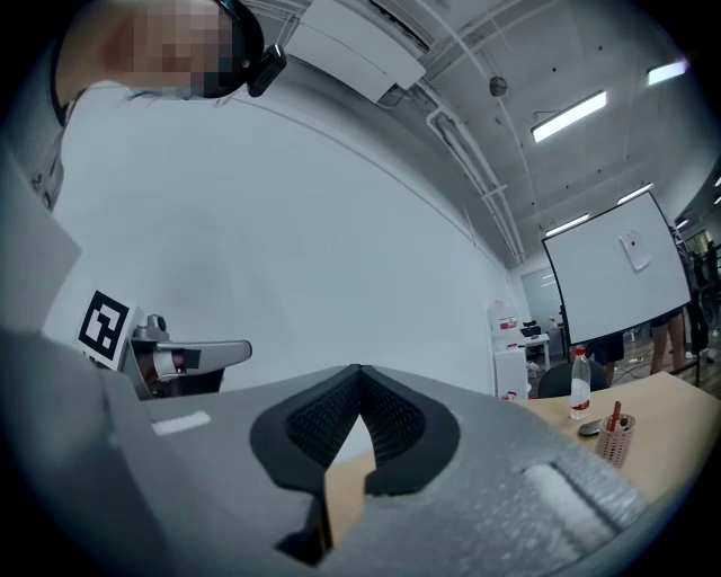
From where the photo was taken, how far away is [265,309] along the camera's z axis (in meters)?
0.398

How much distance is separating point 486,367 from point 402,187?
5.132 feet

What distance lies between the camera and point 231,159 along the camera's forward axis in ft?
1.367

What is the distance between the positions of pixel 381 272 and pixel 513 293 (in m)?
4.496

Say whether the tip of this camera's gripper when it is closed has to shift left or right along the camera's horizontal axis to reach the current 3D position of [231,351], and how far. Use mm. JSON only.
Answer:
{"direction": "left", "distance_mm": 134}

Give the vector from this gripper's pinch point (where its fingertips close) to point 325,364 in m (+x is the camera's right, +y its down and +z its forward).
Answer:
(-0.096, 0.173, 0.342)

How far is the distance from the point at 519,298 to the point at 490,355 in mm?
3532

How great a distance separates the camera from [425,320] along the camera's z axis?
0.789m

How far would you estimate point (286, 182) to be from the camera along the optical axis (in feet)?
1.756

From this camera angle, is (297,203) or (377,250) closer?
(297,203)

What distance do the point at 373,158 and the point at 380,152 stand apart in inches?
12.10

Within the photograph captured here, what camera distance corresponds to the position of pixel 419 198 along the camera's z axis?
118.8 cm

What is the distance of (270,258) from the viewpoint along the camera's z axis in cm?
44.1

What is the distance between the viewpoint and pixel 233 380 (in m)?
0.303

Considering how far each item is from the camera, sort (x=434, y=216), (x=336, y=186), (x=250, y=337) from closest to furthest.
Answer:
(x=250, y=337) → (x=336, y=186) → (x=434, y=216)

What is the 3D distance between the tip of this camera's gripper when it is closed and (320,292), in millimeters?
422

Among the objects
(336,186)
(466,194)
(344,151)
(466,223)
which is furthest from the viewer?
(466,194)

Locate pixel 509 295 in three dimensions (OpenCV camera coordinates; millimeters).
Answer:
(3042, 233, 2845)

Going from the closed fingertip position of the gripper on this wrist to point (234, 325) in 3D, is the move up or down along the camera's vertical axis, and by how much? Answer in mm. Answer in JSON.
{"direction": "down", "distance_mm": 43}

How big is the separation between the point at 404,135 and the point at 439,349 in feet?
6.940

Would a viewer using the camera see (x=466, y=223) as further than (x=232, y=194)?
Yes

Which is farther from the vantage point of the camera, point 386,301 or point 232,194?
point 386,301

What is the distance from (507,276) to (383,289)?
422.8 centimetres

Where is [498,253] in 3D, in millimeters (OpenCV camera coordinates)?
(3061, -705, 3176)

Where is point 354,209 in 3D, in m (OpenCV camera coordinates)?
(-0.032, -0.333, 0.713)

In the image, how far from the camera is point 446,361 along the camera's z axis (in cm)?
80.9

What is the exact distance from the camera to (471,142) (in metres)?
1.162
